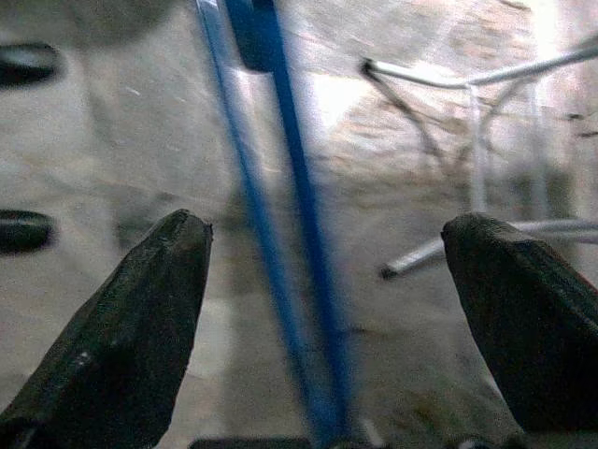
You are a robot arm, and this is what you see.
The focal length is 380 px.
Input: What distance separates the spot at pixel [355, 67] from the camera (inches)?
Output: Estimated at 32.7 inches.
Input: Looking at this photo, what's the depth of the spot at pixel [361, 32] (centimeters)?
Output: 83.6 centimeters.
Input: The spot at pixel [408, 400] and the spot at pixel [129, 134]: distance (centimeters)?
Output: Close to 83.2 centimeters.
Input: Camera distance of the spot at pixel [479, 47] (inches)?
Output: Somewhere near 38.0 inches.
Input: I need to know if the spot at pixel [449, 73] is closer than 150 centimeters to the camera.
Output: yes
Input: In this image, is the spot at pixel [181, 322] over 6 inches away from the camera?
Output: no
